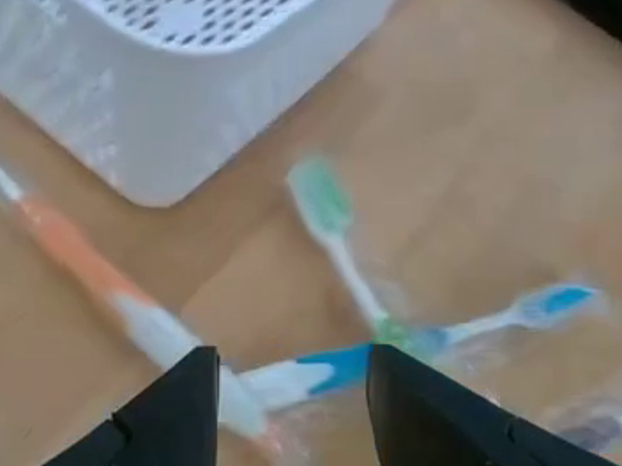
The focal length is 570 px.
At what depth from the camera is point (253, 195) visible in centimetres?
22.1

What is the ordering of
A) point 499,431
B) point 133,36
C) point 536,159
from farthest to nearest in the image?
point 536,159 > point 133,36 > point 499,431

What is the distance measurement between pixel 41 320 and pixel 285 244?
90 mm

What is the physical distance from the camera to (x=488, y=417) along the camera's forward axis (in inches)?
3.02

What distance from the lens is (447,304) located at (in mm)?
223

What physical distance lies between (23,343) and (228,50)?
10.7cm

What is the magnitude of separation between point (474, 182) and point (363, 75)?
7.0 cm

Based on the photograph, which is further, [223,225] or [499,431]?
[223,225]

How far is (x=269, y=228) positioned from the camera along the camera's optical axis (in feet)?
0.71

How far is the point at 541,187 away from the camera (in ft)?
0.89

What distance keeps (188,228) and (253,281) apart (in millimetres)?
31

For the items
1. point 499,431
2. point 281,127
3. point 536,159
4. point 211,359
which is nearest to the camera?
point 499,431

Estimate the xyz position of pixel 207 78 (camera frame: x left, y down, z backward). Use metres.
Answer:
(0.027, -0.040, -0.147)

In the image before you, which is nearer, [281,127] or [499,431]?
[499,431]

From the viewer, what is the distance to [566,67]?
32.3 cm

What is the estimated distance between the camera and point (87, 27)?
135mm

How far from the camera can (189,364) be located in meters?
0.09

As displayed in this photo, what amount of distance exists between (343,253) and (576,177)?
13.4 cm

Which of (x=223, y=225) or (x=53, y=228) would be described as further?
(x=223, y=225)

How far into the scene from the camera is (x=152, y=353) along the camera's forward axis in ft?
0.58

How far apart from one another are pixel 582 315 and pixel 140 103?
19.0cm

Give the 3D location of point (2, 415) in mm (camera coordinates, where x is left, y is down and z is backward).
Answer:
(90, 53, -153)

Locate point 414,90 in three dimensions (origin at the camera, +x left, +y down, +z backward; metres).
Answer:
(-0.047, -0.066, -0.278)
